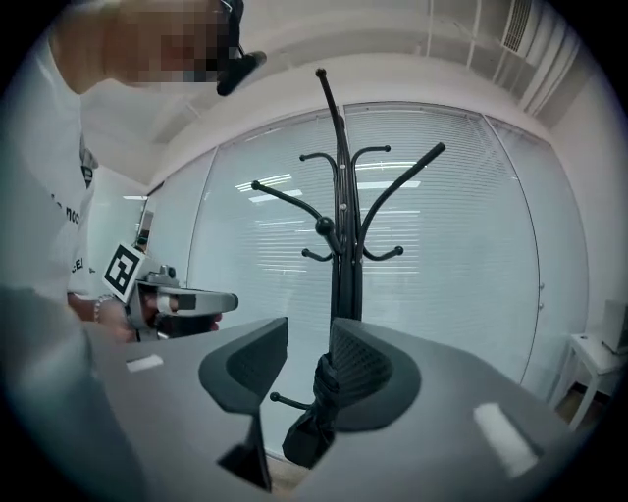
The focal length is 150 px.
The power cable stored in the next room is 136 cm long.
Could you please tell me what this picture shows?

It shows a black coat rack in front of a glass partition, seen between two dark gripper jaws, with a person standing on the left.

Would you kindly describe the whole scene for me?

This is a fisheye view of a bright indoor room with a white ceiling and a glass partition with blinds. A black coat rack with curved arms stands in the middle, beyond a pair of dark gripper jaws, and something black hangs low on it. On the left, a person in a white top holds a device with a square black-and-white marker, and a small white table stands at the far right.

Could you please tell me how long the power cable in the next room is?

The power cable is 136 cm long.

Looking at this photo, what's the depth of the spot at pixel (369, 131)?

73.2 centimeters

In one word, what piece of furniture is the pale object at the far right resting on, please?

Table

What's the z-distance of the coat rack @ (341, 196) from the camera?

27.7 centimeters

